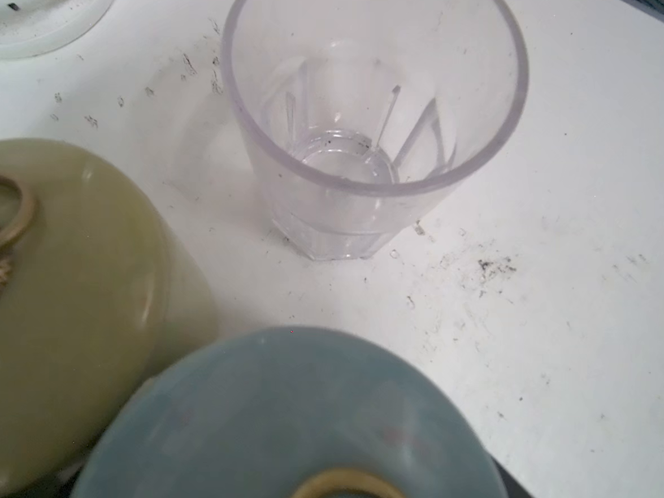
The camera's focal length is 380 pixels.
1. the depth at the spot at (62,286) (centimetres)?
7 centimeters
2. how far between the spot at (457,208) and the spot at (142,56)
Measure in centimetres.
19 centimeters
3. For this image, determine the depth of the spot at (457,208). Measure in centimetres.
19 centimeters
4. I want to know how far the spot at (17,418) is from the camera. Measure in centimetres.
7 centimeters
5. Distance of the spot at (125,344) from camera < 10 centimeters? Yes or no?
yes
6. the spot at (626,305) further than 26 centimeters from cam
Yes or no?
no
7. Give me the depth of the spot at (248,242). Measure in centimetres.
18 centimeters
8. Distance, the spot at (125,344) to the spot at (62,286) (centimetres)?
2 centimeters
